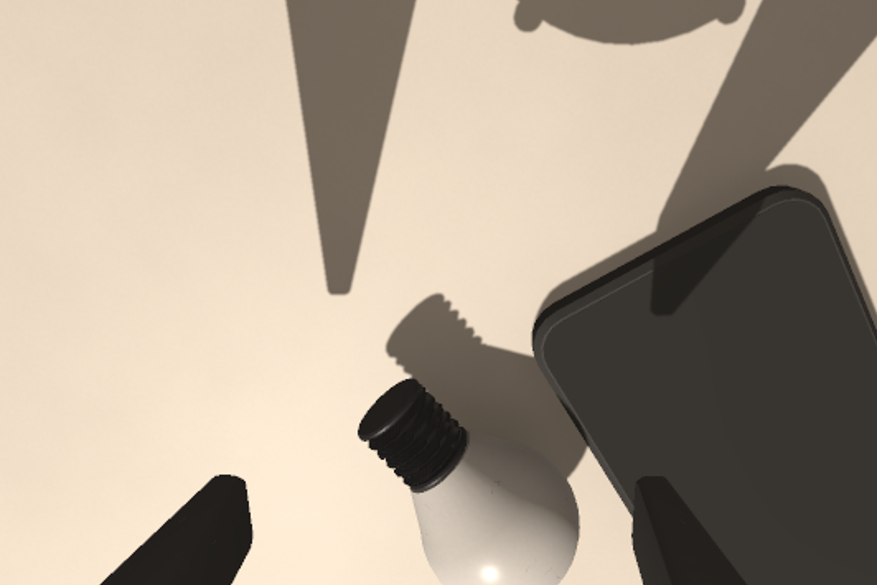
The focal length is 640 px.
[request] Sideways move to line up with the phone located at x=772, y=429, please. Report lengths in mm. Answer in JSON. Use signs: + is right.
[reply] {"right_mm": 73}
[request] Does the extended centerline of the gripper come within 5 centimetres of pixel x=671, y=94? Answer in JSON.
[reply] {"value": false}
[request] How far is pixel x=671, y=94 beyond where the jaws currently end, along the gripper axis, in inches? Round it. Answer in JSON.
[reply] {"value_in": 2}
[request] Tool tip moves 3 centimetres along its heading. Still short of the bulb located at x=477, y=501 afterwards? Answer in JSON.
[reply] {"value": false}
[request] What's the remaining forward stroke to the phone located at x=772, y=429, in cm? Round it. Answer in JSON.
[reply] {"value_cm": 4}
